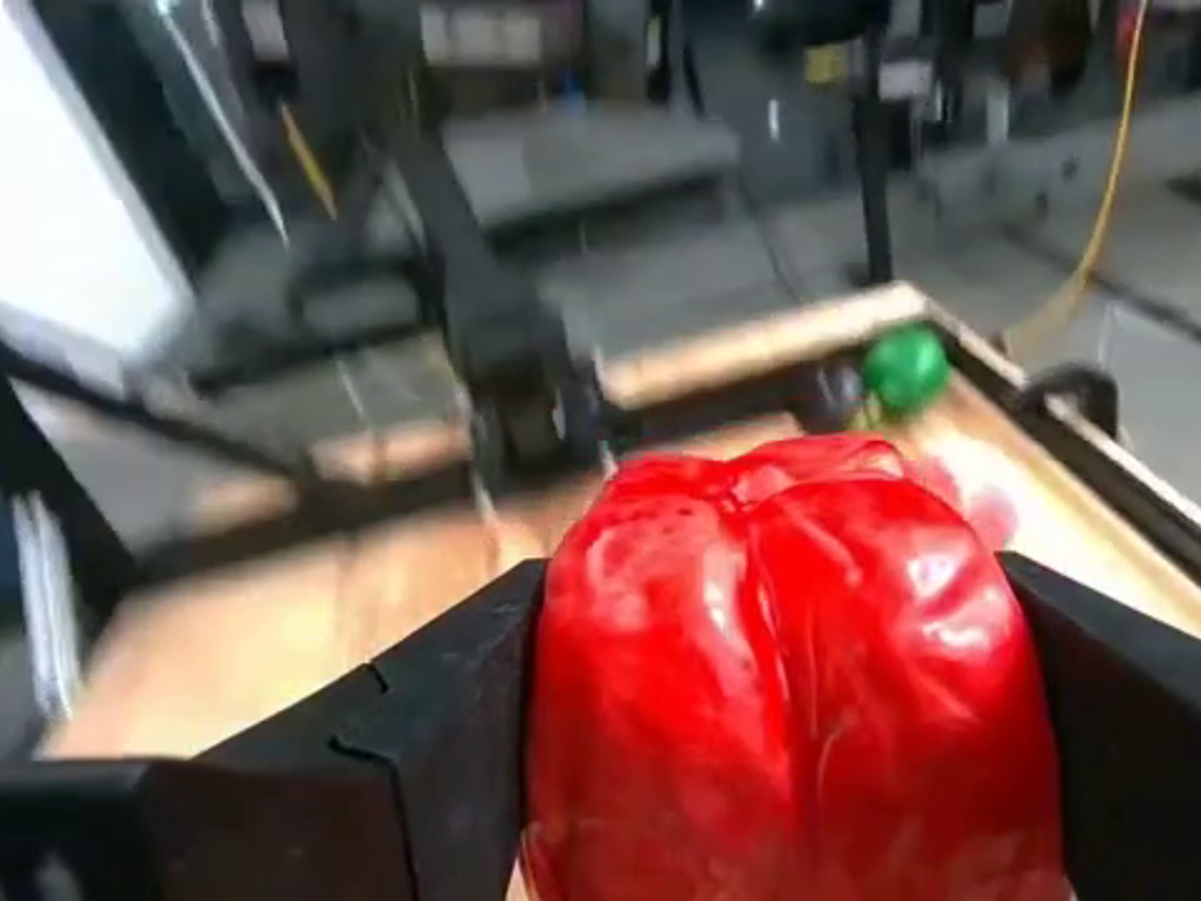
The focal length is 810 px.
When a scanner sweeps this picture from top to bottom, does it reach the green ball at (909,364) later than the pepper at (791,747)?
no

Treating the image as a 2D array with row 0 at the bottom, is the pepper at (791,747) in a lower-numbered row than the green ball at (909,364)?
yes

